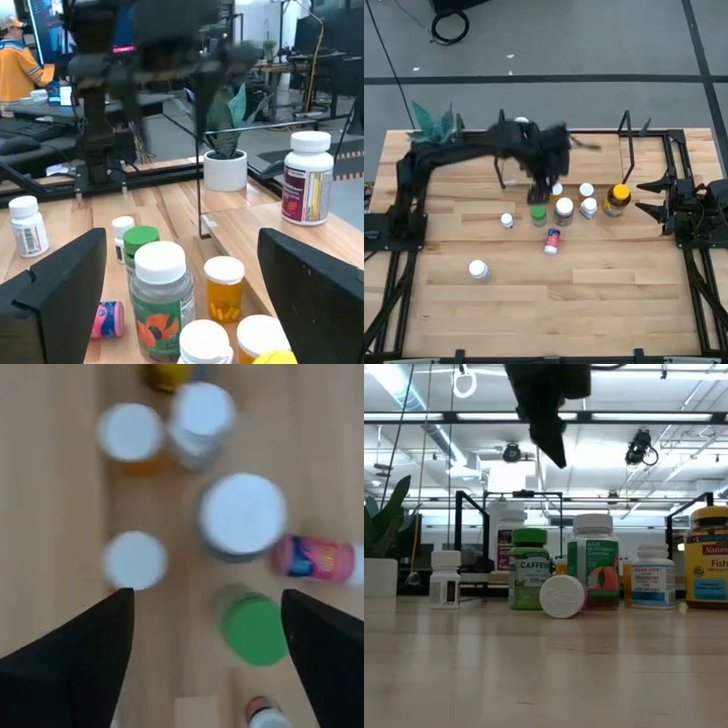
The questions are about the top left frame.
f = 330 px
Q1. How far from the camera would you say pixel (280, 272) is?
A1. 9.3 cm.

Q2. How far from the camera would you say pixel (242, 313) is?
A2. 39.3 cm.

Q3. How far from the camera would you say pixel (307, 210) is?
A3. 48.3 cm.

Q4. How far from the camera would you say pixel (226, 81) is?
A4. 33.2 cm.

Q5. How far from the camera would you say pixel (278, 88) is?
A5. 434.0 cm.

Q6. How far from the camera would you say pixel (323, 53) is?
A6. 364.9 cm.

